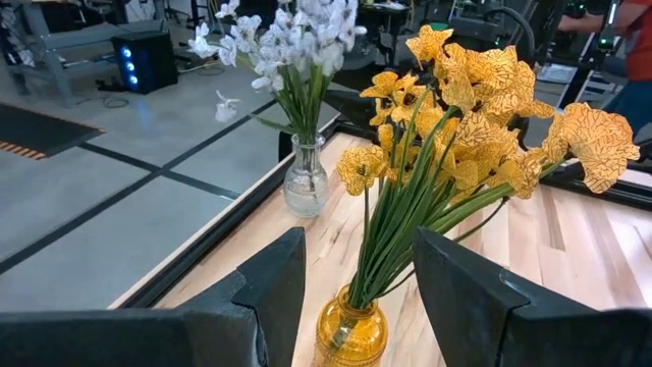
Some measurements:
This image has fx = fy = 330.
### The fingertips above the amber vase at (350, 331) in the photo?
yes

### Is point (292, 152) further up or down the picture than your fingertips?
up

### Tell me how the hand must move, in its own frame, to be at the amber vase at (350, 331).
right: 7 mm; down: 152 mm; forward: 120 mm

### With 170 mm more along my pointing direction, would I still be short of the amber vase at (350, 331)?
no

